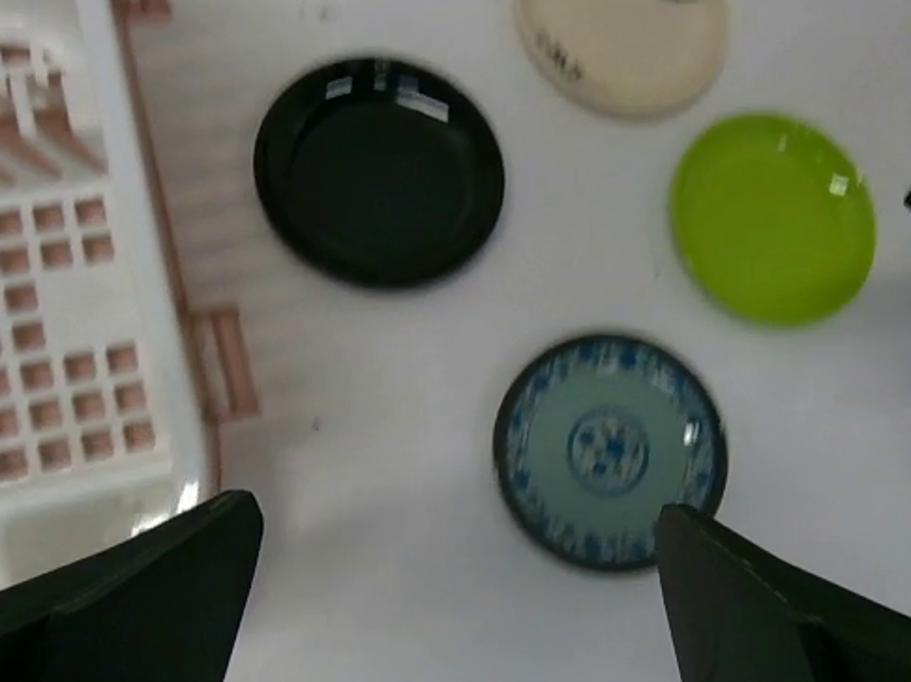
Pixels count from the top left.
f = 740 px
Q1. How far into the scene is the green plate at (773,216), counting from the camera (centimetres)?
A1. It's 50.2 cm away.

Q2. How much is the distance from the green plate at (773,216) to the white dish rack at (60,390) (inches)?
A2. About 18.0 in.

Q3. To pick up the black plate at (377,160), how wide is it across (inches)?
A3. Looks like 5.9 in.

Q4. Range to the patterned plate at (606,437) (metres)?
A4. I'd say 0.462 m.

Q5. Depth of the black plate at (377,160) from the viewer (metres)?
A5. Roughly 0.451 m.

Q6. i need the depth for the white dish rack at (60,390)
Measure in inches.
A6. It's about 15.6 in away.

